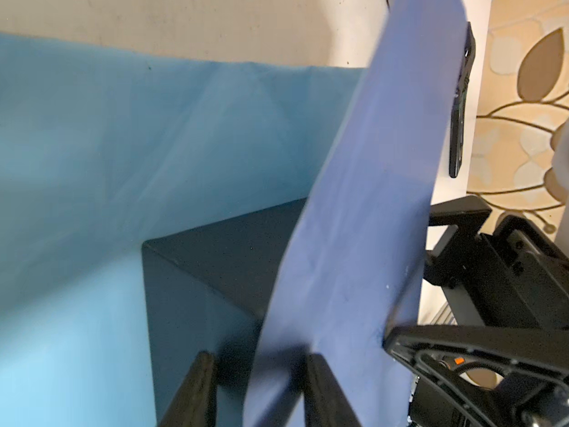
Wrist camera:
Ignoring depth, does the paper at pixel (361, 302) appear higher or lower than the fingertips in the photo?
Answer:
higher
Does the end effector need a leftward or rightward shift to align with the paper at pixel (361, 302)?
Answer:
right
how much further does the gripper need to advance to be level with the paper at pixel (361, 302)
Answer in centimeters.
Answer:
3.2
